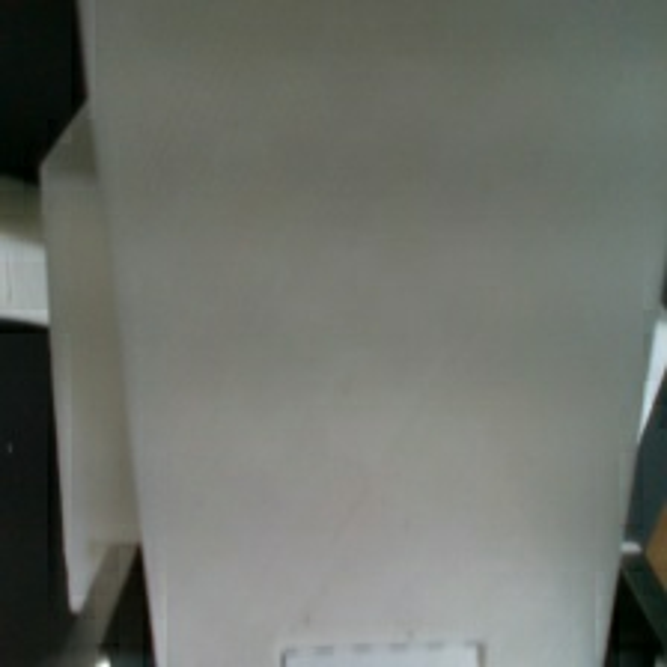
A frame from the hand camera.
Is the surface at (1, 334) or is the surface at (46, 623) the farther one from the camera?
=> The surface at (46, 623)
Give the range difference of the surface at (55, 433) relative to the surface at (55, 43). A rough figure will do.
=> 5 centimeters
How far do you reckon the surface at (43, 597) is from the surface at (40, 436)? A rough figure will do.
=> 7 centimeters
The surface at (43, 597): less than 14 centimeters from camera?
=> No
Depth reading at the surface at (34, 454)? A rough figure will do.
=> 25 centimeters
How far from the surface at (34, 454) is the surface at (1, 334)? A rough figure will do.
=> 4 centimeters
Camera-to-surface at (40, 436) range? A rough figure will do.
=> 24 centimeters
